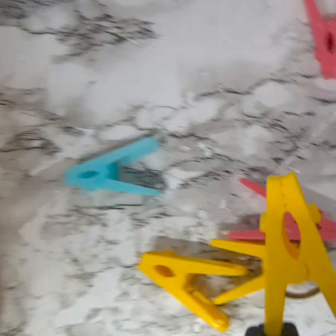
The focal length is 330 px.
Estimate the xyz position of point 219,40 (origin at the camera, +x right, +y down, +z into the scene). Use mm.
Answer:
(31, -71, 195)

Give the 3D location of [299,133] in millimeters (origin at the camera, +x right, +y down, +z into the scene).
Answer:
(71, -18, 166)

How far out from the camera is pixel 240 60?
187 millimetres

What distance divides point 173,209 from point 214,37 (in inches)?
3.89

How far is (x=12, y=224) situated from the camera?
23.9 centimetres

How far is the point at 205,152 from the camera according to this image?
0.622 feet

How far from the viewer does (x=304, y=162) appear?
0.16 metres

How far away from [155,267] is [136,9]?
149 millimetres

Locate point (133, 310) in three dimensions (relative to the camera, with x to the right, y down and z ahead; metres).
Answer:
(-0.016, 0.073, 0.195)

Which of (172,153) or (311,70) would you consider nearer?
(311,70)

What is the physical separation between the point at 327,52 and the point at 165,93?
0.10 m

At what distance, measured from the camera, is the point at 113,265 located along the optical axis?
0.20 metres

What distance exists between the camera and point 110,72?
22.5 cm

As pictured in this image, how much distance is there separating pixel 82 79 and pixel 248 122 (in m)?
0.11

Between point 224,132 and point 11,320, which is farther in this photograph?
point 11,320

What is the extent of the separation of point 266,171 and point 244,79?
53mm

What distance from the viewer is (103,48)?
0.23m

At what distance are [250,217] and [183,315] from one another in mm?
60

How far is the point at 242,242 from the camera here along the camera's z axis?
162 mm

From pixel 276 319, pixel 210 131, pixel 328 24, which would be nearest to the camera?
pixel 276 319

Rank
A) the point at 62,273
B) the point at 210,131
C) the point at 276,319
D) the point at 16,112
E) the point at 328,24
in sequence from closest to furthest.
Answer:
the point at 276,319 → the point at 328,24 → the point at 210,131 → the point at 62,273 → the point at 16,112

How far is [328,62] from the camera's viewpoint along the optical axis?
153 millimetres
